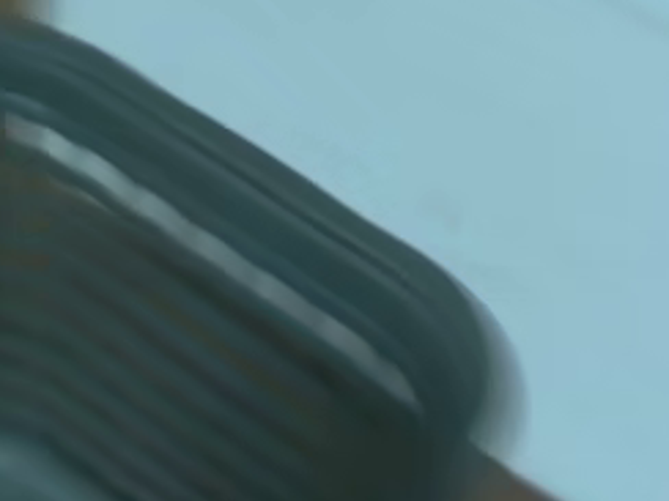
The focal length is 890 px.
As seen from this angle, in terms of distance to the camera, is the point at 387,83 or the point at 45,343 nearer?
the point at 45,343

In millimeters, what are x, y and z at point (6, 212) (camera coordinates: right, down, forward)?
(-156, -18, 440)

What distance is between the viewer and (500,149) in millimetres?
533

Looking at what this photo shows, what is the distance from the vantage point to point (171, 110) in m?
0.400

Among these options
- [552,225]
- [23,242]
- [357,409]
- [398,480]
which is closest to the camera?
[398,480]

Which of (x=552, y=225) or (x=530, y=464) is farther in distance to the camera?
(x=530, y=464)

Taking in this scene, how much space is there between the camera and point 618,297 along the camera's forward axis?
54.2 cm

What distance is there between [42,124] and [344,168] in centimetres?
22.5

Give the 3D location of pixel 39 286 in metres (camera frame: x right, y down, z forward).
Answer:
(-0.147, 0.018, 0.460)

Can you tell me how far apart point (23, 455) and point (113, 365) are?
110 millimetres

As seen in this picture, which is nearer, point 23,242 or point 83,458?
point 23,242

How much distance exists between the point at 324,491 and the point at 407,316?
0.347ft

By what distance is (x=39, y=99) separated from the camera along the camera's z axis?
16.15 inches

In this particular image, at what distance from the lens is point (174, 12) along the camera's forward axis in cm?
59.7

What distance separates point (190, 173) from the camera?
1.271 feet

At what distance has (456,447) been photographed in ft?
0.981

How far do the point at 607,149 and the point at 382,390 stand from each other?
23.5 centimetres

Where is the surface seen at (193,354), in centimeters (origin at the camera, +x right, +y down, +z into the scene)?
(-6.6, 4.9, 42.6)

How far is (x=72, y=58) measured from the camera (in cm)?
41.1

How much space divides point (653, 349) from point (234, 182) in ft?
1.015

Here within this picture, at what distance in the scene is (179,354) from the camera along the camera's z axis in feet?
1.413

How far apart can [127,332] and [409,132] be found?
0.218 metres

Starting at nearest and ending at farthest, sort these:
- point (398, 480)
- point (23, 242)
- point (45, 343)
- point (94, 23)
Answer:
1. point (398, 480)
2. point (23, 242)
3. point (45, 343)
4. point (94, 23)
